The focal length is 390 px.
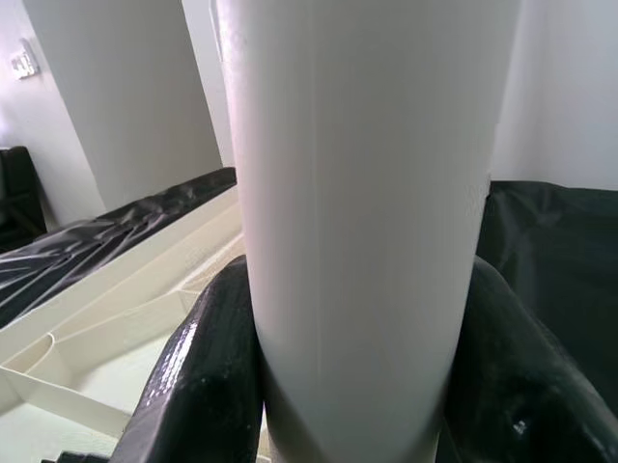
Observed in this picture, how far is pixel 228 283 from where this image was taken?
0.069 metres

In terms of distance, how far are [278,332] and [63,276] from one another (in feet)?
1.754

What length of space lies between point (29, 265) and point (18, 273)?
0.025 meters

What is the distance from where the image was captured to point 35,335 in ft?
1.119

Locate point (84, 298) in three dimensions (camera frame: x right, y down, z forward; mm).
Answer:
(-231, 76, 399)

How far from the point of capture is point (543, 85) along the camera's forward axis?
1.734ft

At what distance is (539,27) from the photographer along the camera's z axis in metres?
0.509

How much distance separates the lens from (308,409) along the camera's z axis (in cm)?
6.1

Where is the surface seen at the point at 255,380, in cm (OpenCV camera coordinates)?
(-0.8, 2.4, 6.1)

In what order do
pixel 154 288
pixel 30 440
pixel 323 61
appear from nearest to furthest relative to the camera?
1. pixel 323 61
2. pixel 30 440
3. pixel 154 288

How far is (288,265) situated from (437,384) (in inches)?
1.24

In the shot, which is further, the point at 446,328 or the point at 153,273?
the point at 153,273

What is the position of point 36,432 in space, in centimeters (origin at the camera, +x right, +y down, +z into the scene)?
(-16.3, 12.5, 23.3)

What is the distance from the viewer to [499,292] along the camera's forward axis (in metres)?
0.065

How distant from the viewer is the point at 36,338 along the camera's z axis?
13.33 inches

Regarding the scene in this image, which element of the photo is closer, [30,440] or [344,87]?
[344,87]

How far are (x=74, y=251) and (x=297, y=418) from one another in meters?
0.624

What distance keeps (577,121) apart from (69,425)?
0.632 metres

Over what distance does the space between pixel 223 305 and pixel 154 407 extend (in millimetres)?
18

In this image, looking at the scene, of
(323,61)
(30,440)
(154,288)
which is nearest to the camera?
(323,61)

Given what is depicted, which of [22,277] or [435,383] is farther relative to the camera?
[22,277]

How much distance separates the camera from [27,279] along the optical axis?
1.616ft

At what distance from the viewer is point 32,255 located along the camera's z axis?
22.64 inches
